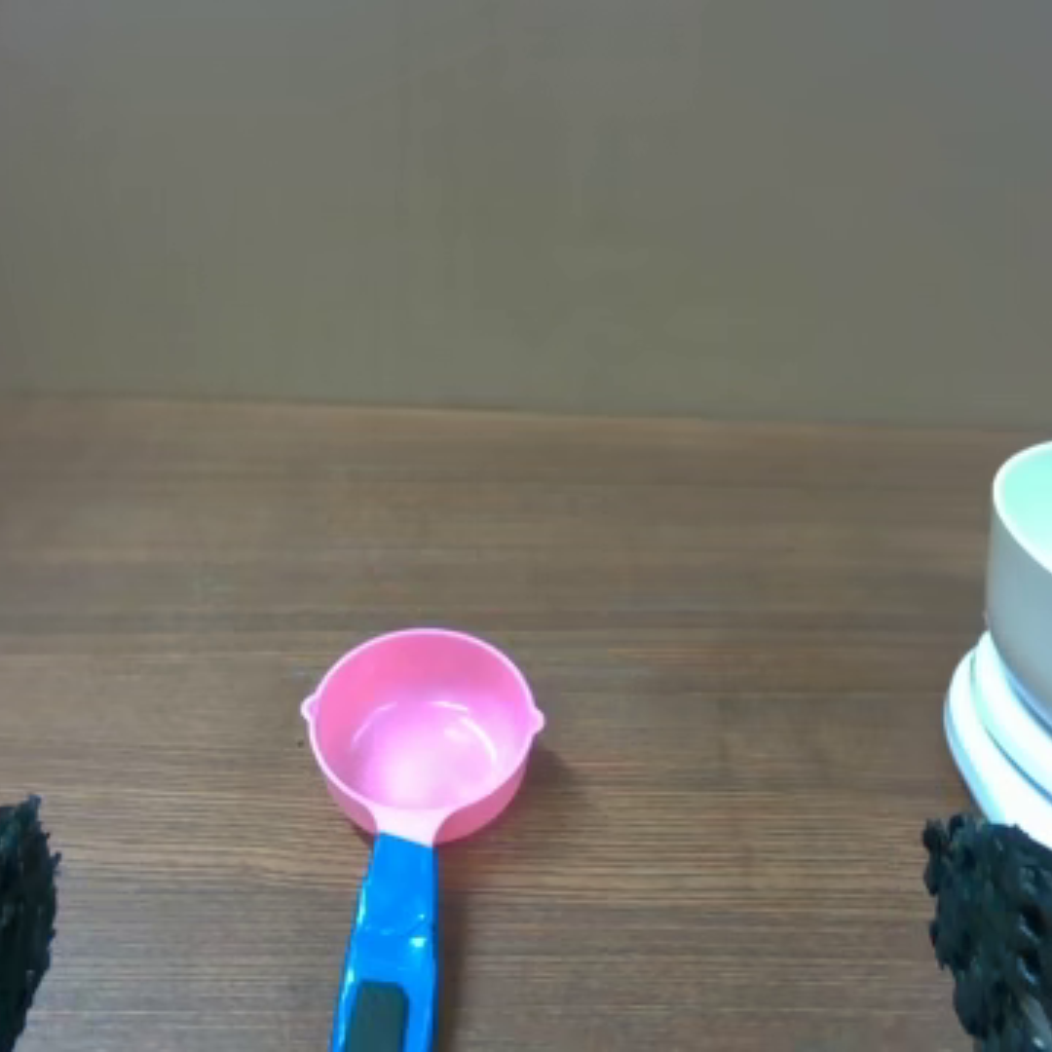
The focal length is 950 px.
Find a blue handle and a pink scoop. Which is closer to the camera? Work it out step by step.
Blue handle: at (387, 989), depth ≈ 24.4 cm
Pink scoop: at (419, 714), depth ≈ 34.2 cm
Compare the depths: 24.4 < 34.2
Closer to the camera: blue handle
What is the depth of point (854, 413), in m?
0.63
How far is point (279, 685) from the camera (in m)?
0.37
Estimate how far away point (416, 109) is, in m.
0.54
